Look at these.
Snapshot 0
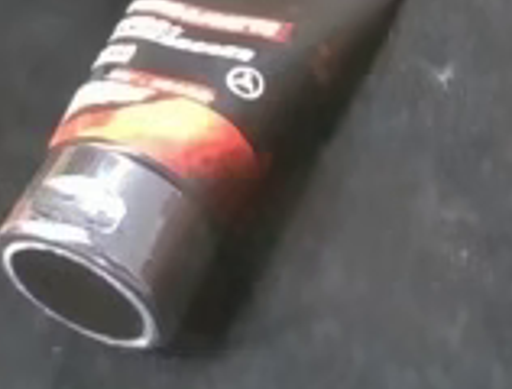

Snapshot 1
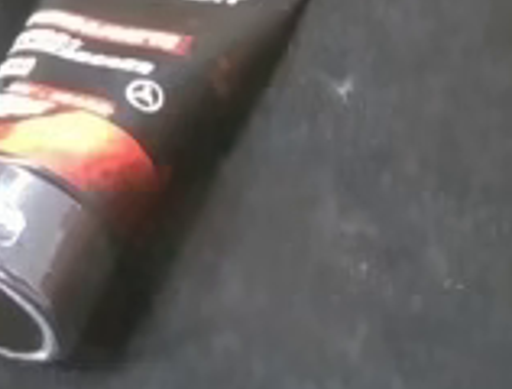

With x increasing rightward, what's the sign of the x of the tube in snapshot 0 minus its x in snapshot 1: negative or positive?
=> Positive.
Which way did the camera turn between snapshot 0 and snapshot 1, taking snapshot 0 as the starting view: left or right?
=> Right.
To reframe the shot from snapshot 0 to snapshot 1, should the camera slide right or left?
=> Right.
